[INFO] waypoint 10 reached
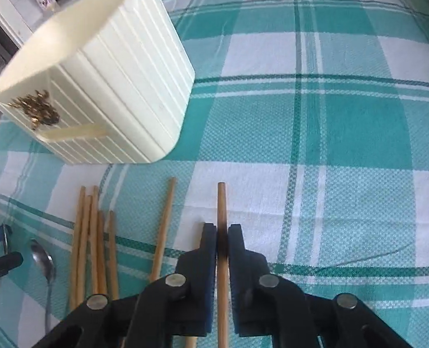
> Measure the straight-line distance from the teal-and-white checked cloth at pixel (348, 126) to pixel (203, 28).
~9.0 inches
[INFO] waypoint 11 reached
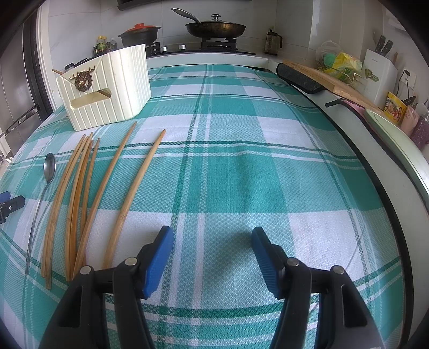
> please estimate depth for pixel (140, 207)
~5.3 inches
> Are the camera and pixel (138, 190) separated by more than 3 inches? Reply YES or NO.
YES
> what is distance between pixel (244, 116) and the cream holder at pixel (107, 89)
~8.7 inches
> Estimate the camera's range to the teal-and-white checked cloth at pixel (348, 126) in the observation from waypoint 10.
~7.1 inches
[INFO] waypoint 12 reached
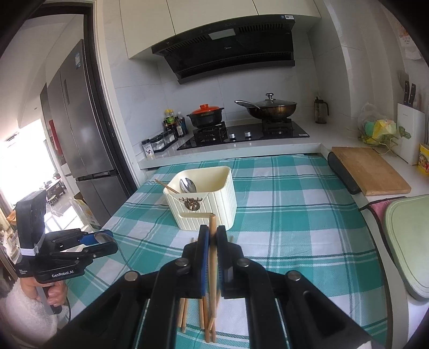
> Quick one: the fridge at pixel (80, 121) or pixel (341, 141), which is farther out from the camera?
the fridge at pixel (80, 121)
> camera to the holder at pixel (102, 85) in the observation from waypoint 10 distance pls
~5.3 inches
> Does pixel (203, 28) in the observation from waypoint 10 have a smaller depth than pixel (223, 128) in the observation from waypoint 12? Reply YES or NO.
YES
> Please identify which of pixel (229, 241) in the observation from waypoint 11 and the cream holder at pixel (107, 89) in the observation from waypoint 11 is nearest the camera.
pixel (229, 241) in the observation from waypoint 11
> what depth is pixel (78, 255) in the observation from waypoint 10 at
~7.7 inches
